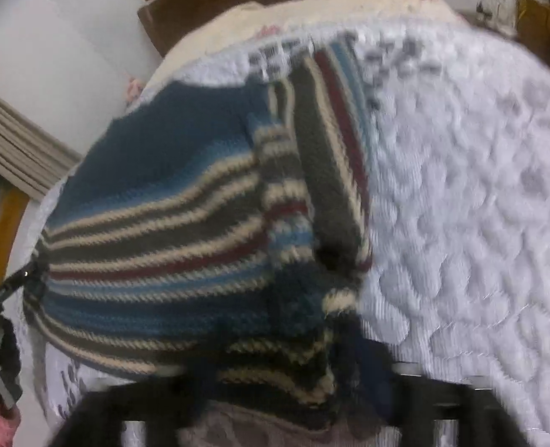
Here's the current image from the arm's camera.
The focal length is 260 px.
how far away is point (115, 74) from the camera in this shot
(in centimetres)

158.0

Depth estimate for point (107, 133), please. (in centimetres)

32.5

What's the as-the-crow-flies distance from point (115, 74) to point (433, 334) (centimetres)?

243.7

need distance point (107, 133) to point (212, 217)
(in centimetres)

29.3

